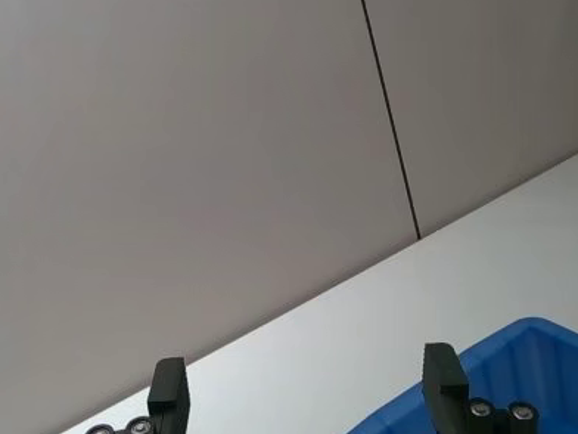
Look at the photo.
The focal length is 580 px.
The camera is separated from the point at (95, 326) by 50.9 cm.
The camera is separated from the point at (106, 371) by 52.2 cm.
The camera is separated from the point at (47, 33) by 44.4 cm.
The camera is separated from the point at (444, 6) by 61.3 cm.
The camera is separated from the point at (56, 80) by 45.4 cm.
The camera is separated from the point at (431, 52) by 61.9 cm.
